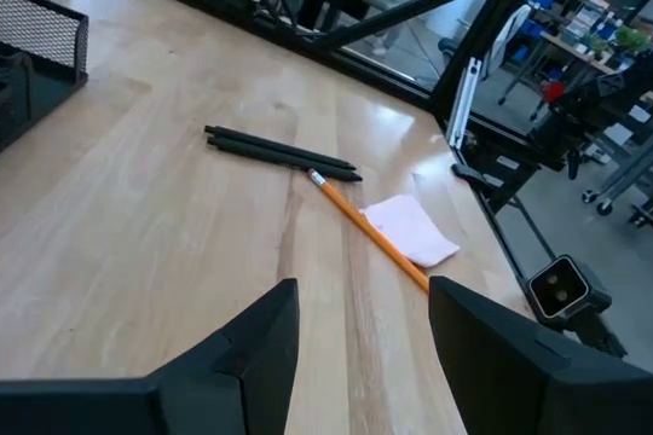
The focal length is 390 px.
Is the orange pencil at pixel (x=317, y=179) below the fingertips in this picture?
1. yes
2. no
2
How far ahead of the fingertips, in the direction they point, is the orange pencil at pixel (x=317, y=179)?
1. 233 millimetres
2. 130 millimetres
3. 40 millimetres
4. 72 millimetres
1
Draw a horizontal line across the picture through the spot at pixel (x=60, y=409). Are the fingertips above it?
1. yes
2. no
1
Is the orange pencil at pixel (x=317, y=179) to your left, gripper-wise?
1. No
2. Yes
2
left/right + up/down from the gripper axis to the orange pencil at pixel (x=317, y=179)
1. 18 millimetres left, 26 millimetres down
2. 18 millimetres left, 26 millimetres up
1
